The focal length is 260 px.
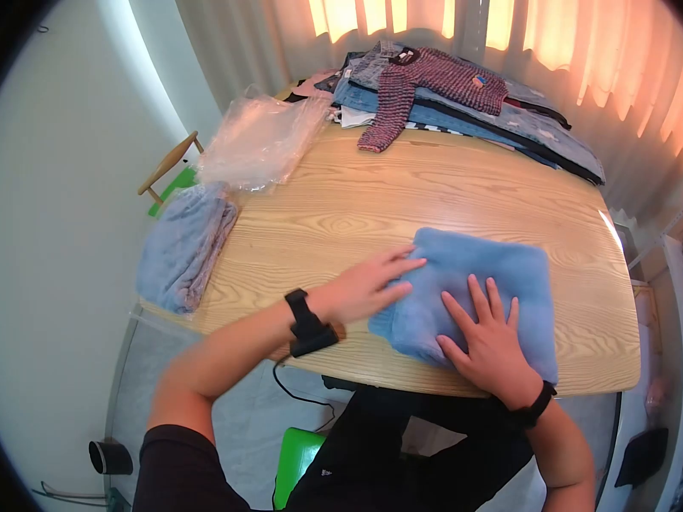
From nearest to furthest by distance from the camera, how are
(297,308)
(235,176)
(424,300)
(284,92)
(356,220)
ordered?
1. (297,308)
2. (424,300)
3. (356,220)
4. (235,176)
5. (284,92)

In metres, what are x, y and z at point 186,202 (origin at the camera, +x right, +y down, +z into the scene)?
(-0.363, -0.127, 0.528)

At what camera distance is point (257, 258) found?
509 millimetres

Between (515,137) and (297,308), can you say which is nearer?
(297,308)

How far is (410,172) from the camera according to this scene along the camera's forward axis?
1.864 ft

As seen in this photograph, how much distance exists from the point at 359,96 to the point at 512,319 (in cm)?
77.4

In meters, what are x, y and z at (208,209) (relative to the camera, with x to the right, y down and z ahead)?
(-0.290, -0.102, 0.514)

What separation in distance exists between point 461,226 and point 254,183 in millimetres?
469

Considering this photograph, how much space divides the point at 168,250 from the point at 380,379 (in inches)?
19.04

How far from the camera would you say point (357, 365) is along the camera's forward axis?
0.37m

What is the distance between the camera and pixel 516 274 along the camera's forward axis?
331mm

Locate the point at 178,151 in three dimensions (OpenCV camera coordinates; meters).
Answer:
(-0.766, -0.488, 0.977)

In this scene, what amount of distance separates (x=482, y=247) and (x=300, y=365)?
33.9 cm

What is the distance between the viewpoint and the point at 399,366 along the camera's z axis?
1.173 ft

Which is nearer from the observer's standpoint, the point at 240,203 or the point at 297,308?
the point at 297,308

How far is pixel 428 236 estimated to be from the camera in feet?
1.25

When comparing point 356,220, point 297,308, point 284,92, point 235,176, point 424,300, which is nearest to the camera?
point 297,308

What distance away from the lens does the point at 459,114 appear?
24.43 inches

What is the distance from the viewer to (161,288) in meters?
0.44

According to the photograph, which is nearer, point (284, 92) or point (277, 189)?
point (277, 189)

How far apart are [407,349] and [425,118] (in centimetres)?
65.0

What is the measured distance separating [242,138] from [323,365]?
633 mm

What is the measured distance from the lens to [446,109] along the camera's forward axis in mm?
633
